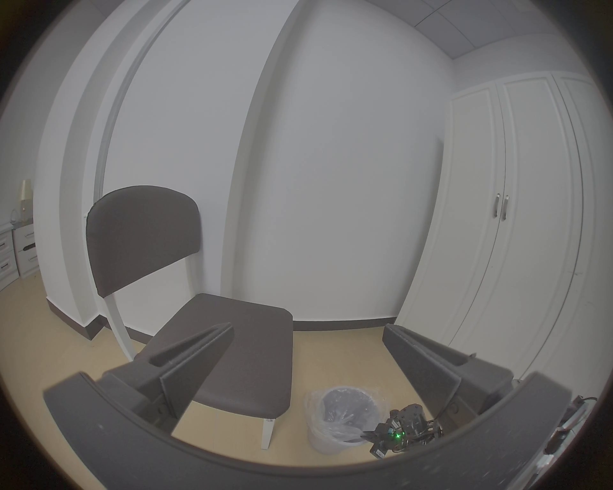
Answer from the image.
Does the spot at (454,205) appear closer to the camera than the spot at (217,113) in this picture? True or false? False.
